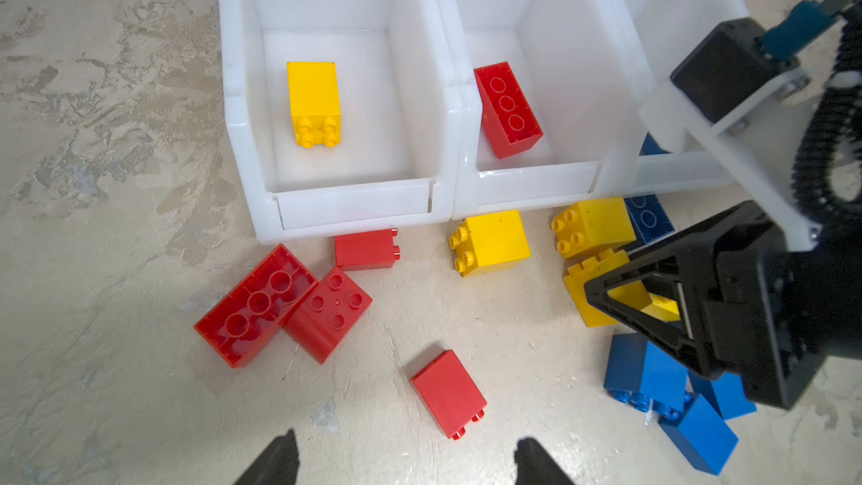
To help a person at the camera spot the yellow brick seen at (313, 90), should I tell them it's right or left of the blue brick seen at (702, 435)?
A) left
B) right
A) left
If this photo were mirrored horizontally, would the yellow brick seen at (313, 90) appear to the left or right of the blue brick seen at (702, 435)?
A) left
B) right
B) right
